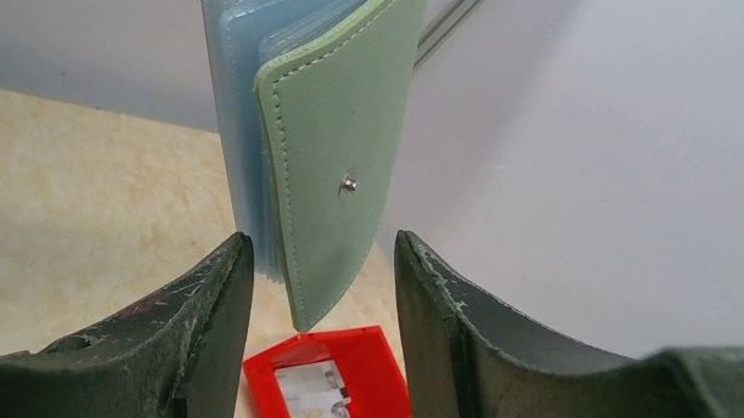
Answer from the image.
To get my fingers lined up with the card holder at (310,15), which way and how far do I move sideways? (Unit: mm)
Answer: Left: 3 mm.
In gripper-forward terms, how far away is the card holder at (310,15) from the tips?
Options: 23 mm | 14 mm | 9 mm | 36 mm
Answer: 36 mm
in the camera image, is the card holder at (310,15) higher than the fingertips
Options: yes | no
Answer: yes
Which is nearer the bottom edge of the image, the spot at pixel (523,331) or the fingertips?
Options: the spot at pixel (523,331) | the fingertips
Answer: the spot at pixel (523,331)
